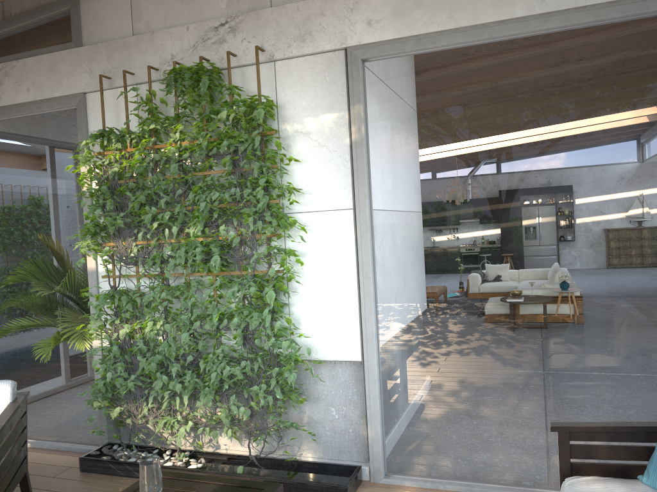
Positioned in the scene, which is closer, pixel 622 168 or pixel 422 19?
pixel 622 168

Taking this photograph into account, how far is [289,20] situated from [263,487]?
2661 mm

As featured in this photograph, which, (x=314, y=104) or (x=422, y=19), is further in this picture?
(x=314, y=104)

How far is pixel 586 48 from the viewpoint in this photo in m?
3.01

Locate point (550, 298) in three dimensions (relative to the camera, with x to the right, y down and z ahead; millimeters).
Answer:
(1222, 288, 3128)

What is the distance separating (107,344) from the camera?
397cm

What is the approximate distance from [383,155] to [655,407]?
2.00 meters

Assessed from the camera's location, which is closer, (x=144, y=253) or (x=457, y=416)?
(x=457, y=416)

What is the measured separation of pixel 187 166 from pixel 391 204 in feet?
4.39

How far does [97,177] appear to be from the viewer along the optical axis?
12.9ft

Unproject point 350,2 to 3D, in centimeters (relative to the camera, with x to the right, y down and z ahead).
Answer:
(13, -145, 338)

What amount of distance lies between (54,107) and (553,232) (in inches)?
140

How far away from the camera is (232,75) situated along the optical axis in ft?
12.2

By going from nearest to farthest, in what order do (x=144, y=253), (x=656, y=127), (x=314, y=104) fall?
(x=656, y=127) < (x=314, y=104) < (x=144, y=253)

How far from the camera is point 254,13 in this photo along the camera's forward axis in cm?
360

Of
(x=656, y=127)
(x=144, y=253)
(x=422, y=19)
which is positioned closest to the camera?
(x=656, y=127)

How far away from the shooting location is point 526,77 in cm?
312

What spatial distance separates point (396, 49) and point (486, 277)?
55.8 inches

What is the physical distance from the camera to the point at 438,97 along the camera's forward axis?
3285 mm

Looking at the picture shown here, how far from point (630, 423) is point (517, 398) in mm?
717

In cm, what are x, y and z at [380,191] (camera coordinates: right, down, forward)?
(31, -33, 343)

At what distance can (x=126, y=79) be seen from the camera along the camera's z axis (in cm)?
395

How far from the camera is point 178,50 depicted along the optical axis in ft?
12.5
